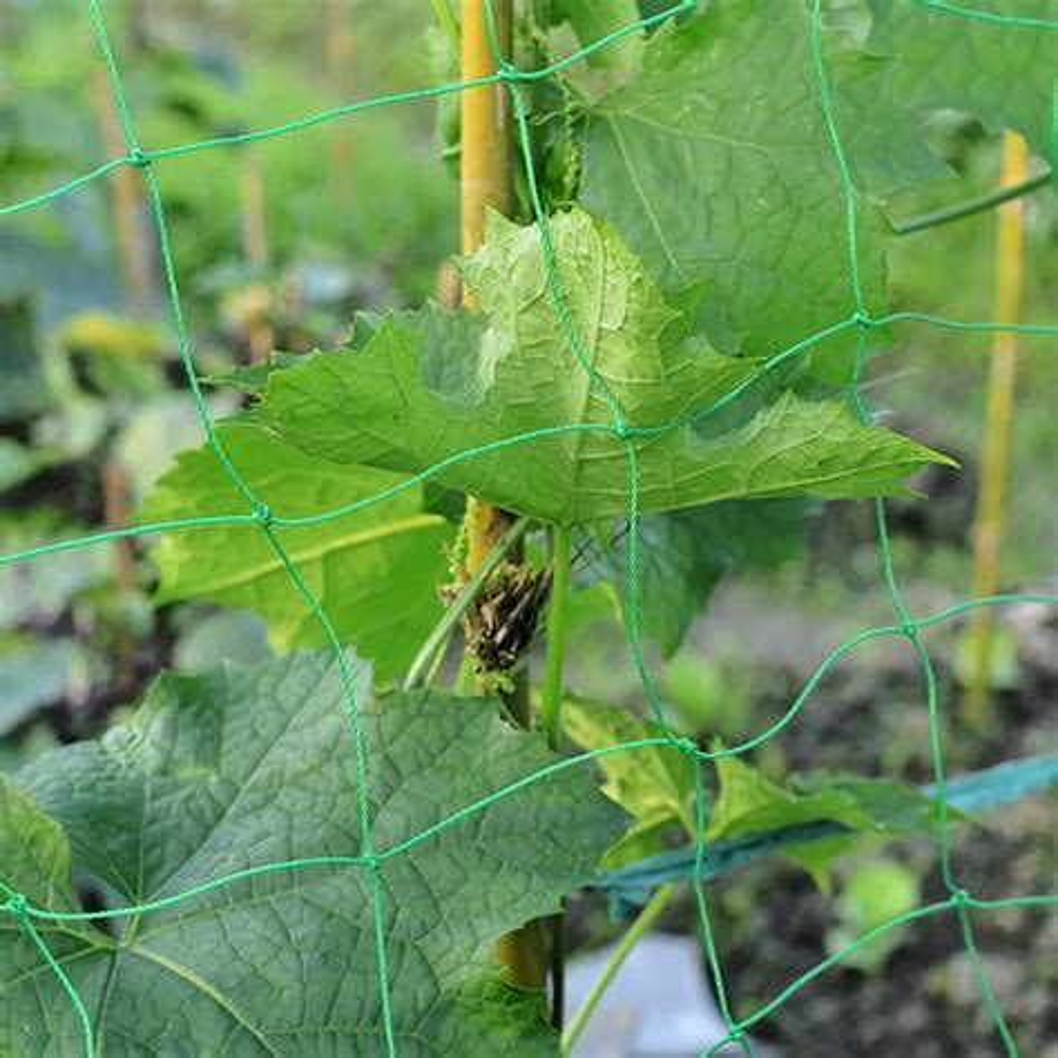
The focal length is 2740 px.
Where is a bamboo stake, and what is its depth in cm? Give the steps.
Location: (998, 431)
Edges: (976, 726), (1016, 137)
Span in the image = sqrt((1016 - 976)^2 + (726 - 137)^2) = 590 px
Physical span: about 35.7 cm
Depth = focal length * physical span / span in the image = 2740 * 35.7 / 590 = 165.8 cm
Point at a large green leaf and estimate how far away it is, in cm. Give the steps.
Location: (547, 385)
Edges: (280, 371), (936, 458)
Span in the image = sqrt((936 - 280)^2 + (458 - 371)^2) = 662 px
Physical span: about 17.6 cm
Depth = focal length * physical span / span in the image = 2740 * 17.6 / 662 = 72.8 cm
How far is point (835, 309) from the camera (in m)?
0.768
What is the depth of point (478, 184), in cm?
77.0
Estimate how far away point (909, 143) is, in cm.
77.0
